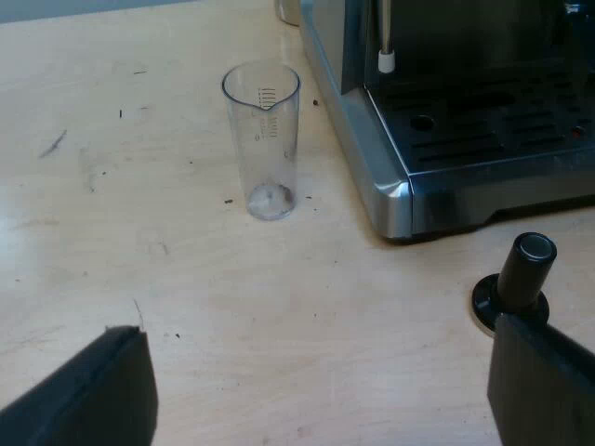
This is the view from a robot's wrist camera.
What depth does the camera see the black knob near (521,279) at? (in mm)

341 mm.

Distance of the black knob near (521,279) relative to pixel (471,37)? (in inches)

8.2 in

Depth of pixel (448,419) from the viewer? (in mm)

I'd estimate 334 mm.

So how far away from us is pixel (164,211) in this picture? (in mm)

447 mm.

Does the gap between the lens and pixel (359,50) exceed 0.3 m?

Yes.

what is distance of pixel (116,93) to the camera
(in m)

I'd estimate 0.552 m.

